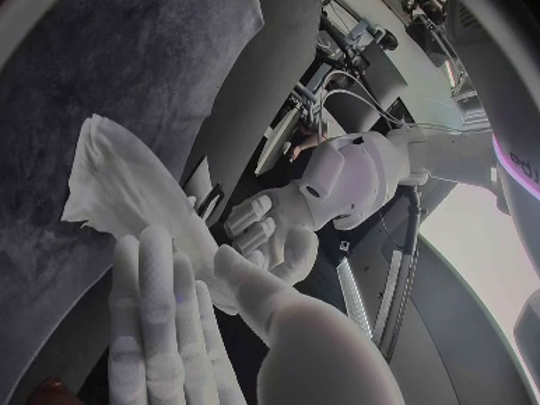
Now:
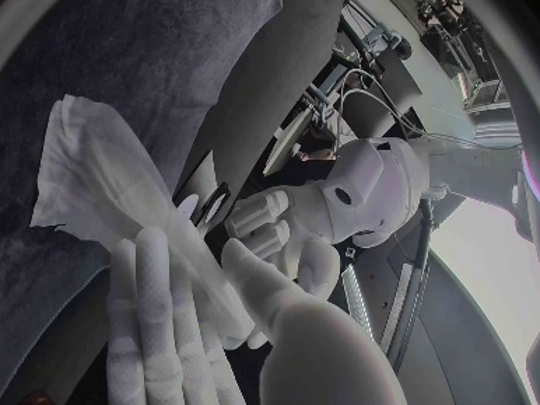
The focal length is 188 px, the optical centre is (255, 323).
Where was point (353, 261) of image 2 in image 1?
[347, 254]
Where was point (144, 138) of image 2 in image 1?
[153, 149]
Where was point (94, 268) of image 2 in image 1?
[108, 261]
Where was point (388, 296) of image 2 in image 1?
[382, 285]
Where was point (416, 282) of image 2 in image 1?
[406, 267]
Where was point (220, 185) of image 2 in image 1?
[214, 187]
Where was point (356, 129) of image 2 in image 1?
[343, 123]
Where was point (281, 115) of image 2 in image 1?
[270, 116]
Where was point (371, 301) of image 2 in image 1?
[367, 293]
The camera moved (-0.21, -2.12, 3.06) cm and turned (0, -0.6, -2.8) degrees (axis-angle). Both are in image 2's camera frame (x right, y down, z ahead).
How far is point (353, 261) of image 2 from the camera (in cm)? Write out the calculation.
Match in image 1: (347, 254)
Lens distortion: too large to triangulate
Estimated depth: about 257.1 cm
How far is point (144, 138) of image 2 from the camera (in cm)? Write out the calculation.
Match in image 1: (153, 149)
Lens distortion: too large to triangulate
Estimated depth: about 11.6 cm
